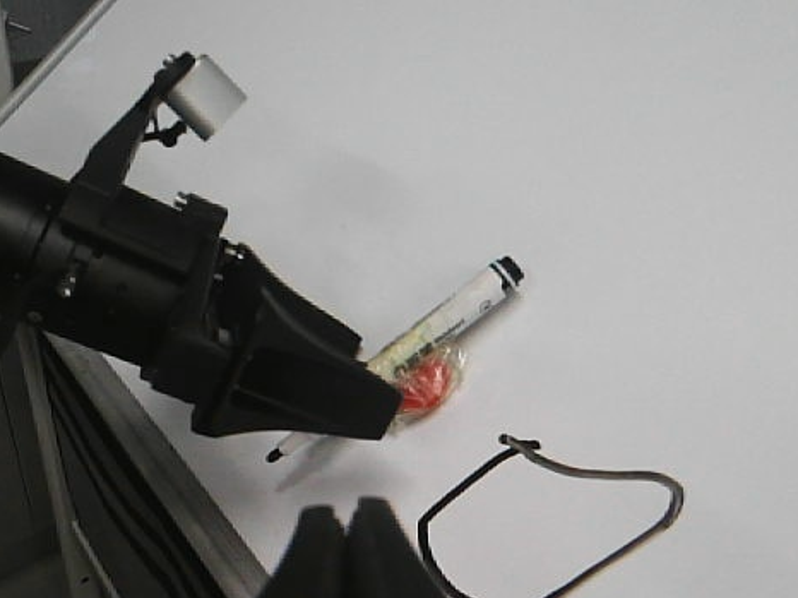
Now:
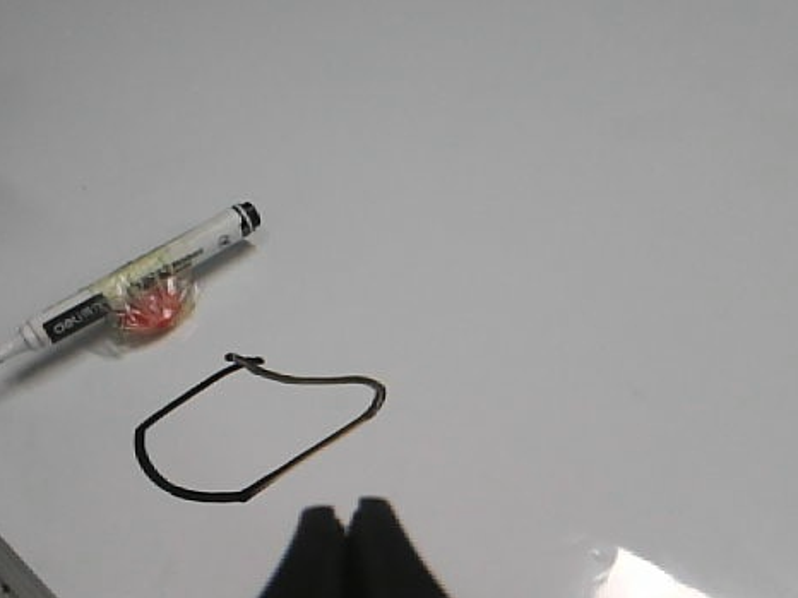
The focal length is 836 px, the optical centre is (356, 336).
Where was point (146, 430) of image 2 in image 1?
[428, 524]
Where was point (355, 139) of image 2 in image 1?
[630, 137]
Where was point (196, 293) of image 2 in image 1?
[462, 363]
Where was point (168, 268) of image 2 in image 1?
[431, 345]
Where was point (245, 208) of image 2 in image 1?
[504, 264]
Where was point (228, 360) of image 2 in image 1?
[503, 443]
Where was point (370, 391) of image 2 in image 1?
[666, 492]
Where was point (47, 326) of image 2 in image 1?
hidden
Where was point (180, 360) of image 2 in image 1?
[454, 441]
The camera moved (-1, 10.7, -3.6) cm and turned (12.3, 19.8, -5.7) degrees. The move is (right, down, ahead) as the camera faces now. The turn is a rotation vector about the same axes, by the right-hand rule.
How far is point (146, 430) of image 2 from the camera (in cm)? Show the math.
In image 1: (428, 524)
Lens distortion: small
Corrected for the turn = (428, 524) rotated by (-12.3, -19.8, 5.7) degrees = (96, 730)
Parallax in y = 730 − 430 = 300 px
Pixels from centre = 730 − 336 = 394 px
Depth = (focal length × move down − pixels from centre × move ahead) ÷ parallax = (836 × 10.7 − 394 × (-3.6)) ÷ 300 = (8945.2 − (-1418.4)) ÷ 300 = 10363.6 ÷ 300 = 34.5 cm
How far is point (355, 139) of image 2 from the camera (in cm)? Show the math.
In image 1: (630, 137)
Lens distortion: small
Corrected for the turn = (630, 137) rotated by (-12.3, -19.8, 5.7) degrees = (337, 339)
Parallax in y = 339 − 139 = 200 px
Pixels from centre = 339 − 336 = 3 px
Depth = (focal length × move down − pixels from centre × move ahead) ÷ parallax = (836 × 10.7 − 3 × (-3.6)) ÷ 200 = (8945.2 − (-10.8)) ÷ 200 = 8956 ÷ 200 = 44.8 cm
